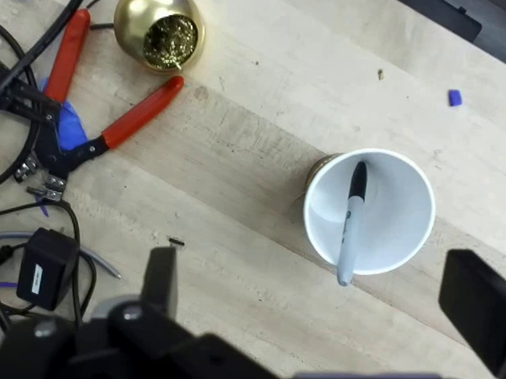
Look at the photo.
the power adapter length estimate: 7 centimetres.
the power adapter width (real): 4 centimetres.
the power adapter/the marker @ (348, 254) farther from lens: The power adapter.
